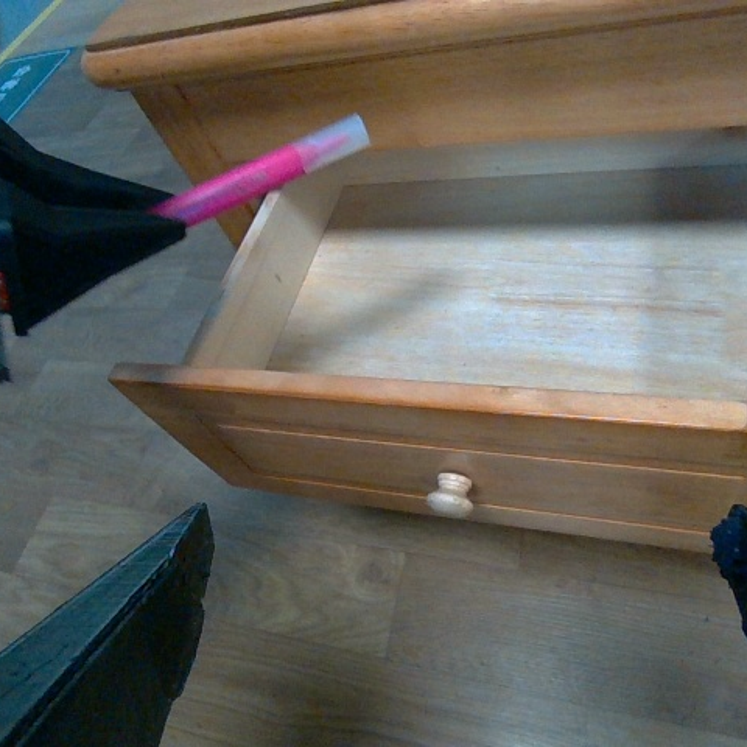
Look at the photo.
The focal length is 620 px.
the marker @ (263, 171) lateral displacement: Left by 8 cm
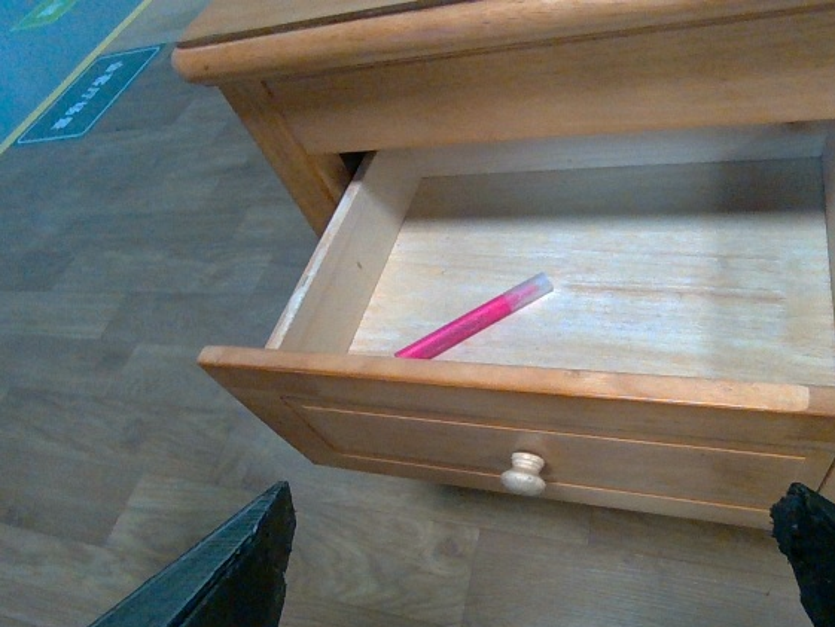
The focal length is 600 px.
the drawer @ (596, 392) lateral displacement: Right by 4 cm
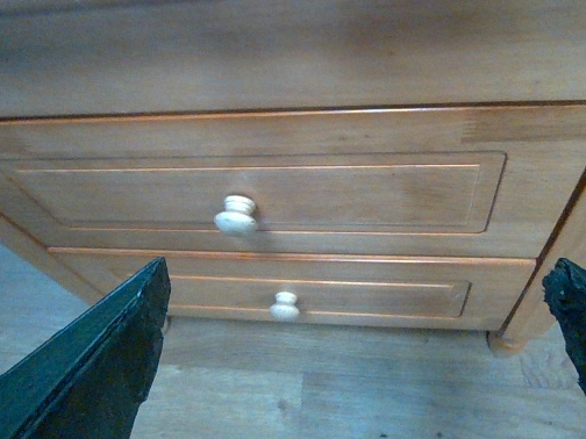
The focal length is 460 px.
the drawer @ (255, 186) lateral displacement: Left by 4 cm
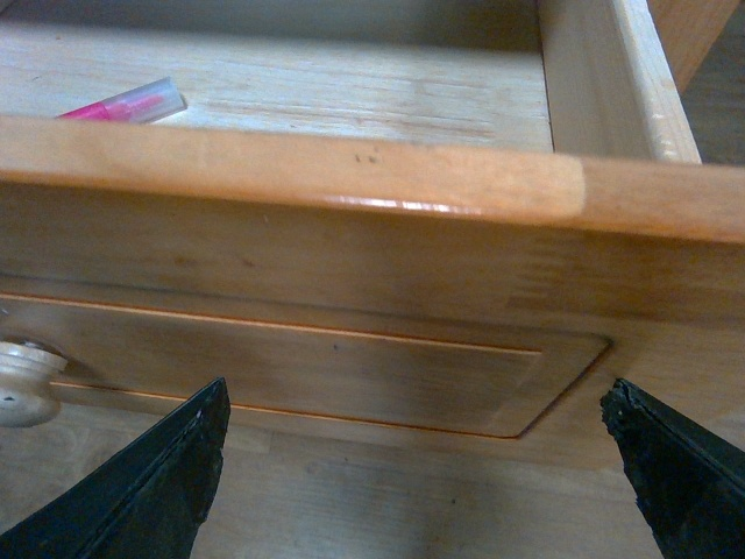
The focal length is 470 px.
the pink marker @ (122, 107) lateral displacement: Left by 13 cm
